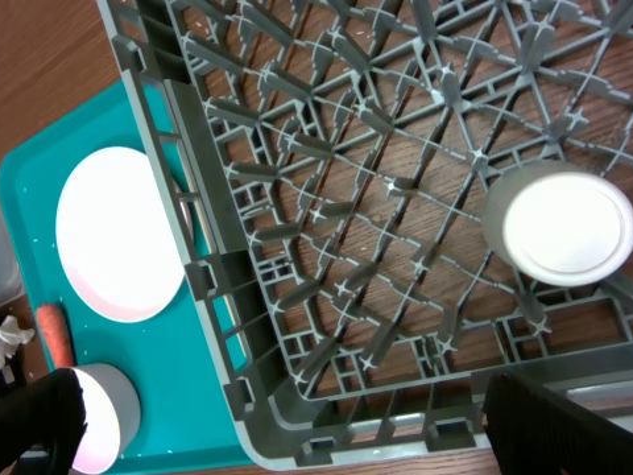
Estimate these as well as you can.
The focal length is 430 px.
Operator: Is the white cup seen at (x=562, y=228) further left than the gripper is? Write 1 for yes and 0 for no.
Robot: 0
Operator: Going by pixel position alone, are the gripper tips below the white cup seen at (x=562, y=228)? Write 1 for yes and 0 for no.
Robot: 1
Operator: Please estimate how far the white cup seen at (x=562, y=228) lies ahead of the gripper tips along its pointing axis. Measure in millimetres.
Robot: around 118 mm
